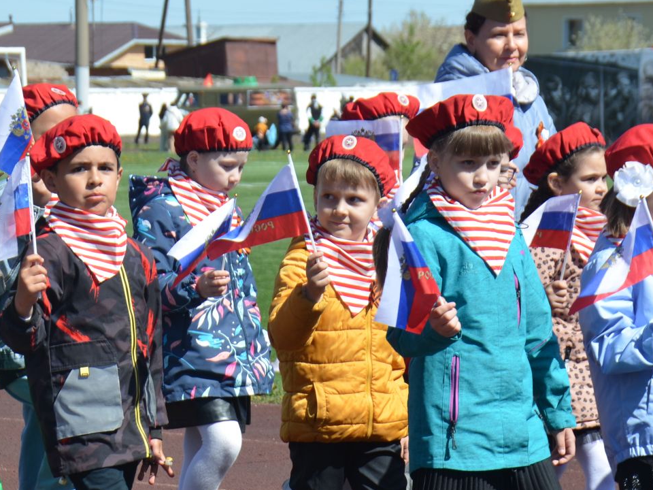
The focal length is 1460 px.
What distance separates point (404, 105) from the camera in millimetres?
6042

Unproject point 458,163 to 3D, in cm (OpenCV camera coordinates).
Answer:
(40, -25, 450)

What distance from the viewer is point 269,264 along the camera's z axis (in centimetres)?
1770

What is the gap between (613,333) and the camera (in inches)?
179

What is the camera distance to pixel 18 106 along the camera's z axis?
458 cm

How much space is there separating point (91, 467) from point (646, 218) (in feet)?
6.15

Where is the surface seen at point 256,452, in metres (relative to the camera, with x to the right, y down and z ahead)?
(-0.41, 1.21, 8.50)

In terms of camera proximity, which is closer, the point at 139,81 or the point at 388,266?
the point at 388,266

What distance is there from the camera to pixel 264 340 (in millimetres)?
5890

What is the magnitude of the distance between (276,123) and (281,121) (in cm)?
604

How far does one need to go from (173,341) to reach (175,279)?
0.29m

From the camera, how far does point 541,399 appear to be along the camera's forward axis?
4762 mm

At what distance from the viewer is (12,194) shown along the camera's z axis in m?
4.50

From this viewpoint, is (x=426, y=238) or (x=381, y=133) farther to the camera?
(x=381, y=133)

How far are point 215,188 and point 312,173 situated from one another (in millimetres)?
714

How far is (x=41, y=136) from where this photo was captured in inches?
201

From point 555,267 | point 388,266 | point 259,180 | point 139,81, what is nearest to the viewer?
point 388,266

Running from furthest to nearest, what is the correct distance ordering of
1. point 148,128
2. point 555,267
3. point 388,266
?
point 148,128 > point 555,267 > point 388,266

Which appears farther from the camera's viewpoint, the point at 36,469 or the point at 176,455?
the point at 176,455

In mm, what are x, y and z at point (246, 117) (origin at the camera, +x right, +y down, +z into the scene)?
(-2828, -4499, 51805)

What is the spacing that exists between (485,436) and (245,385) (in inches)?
61.4

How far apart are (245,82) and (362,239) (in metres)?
58.1

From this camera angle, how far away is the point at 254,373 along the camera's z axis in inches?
226
